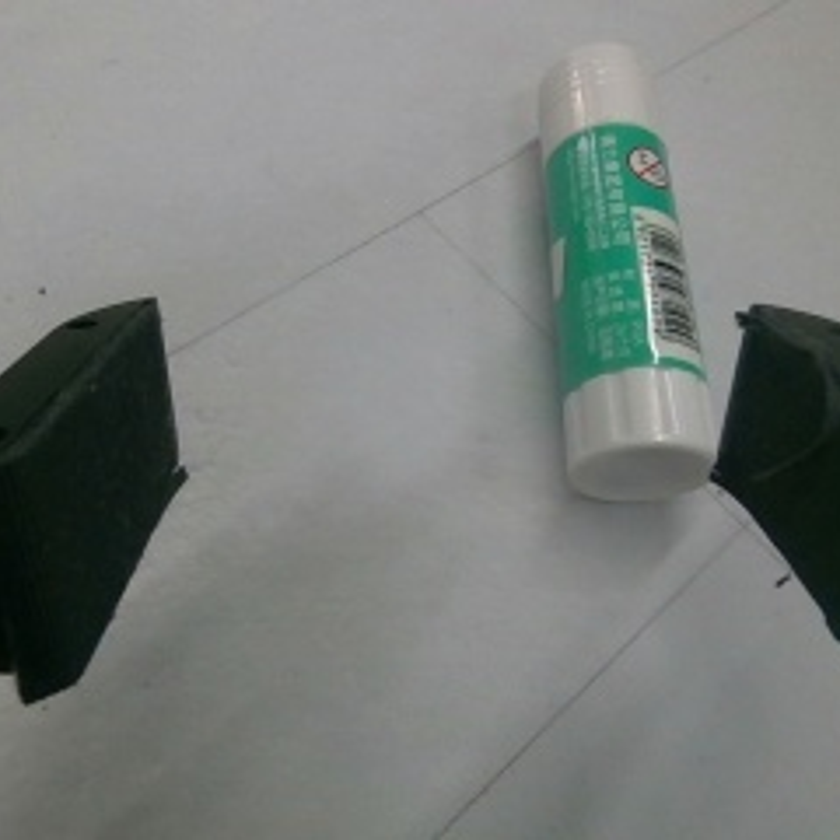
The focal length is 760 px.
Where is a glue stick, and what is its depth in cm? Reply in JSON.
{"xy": [631, 379], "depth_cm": 12.4}
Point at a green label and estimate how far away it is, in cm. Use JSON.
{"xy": [624, 299], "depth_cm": 13.1}
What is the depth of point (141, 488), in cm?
9.6
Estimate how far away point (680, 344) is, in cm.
12.7
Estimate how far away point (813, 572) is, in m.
0.09
